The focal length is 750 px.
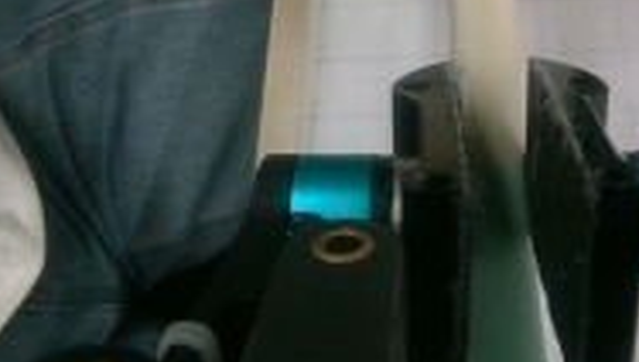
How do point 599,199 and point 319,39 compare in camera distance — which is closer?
point 599,199

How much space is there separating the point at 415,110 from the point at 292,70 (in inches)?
6.67

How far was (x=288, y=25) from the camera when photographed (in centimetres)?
26.1

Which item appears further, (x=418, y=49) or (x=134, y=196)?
(x=134, y=196)

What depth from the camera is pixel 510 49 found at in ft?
0.321

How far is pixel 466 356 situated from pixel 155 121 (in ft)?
0.963

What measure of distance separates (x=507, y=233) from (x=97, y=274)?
0.292 meters

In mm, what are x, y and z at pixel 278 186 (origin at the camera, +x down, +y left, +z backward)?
(0, 4, -78)

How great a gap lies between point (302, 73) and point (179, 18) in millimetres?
119

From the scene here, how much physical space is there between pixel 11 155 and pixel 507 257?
0.842 feet

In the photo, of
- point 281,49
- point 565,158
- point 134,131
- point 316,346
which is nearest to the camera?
point 316,346

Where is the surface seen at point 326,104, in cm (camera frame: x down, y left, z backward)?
(-2.4, -0.3, -23.1)

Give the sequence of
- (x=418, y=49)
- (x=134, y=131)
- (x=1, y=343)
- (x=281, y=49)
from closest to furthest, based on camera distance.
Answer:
(x=418, y=49)
(x=281, y=49)
(x=1, y=343)
(x=134, y=131)

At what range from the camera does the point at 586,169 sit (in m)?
0.071

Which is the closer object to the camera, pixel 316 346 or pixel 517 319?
pixel 316 346

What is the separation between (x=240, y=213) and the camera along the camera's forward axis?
37.4 centimetres

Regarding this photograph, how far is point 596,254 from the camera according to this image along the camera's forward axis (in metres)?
0.071

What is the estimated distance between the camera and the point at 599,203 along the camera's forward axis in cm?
6.9

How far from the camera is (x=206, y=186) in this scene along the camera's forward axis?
14.38 inches

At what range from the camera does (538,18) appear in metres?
0.223

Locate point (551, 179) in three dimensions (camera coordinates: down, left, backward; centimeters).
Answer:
(0.0, -2.7, -8.3)

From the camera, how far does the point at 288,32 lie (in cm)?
25.9

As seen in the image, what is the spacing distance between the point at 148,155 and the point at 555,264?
0.967 feet
